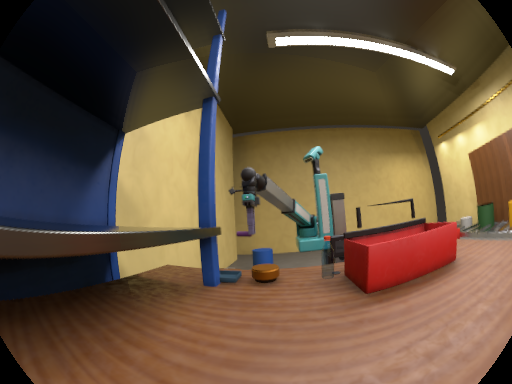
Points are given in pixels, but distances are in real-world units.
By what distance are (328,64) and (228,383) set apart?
15.236 ft

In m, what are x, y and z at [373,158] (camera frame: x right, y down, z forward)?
(4.643, -1.324, 5.839)

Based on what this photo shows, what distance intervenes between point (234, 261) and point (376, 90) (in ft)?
21.497

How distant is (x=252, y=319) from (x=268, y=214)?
5.789 metres

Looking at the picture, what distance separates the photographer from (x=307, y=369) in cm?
19.8

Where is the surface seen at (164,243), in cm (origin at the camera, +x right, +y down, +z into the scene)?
(-23.8, 13.4, 40.4)

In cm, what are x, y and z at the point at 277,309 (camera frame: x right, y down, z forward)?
(6.9, 37.8, 47.9)

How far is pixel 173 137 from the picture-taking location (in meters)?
2.414

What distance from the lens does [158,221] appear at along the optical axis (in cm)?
196.7

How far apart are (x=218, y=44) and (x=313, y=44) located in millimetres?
2668

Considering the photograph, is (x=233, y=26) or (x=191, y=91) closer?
(x=191, y=91)

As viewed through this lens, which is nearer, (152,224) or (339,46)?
(152,224)

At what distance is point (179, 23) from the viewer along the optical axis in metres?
0.821

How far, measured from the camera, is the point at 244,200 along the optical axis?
0.758m

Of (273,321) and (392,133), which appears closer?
(273,321)

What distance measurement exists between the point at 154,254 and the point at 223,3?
382.5cm

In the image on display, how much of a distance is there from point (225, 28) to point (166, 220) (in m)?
3.360

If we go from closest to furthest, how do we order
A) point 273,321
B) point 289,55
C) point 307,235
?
point 273,321, point 307,235, point 289,55

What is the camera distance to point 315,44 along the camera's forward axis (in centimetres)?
244.1

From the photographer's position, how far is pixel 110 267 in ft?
2.724

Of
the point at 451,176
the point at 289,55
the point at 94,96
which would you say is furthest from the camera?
the point at 451,176

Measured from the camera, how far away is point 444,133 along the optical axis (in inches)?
147.00

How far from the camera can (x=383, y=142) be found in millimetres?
5849
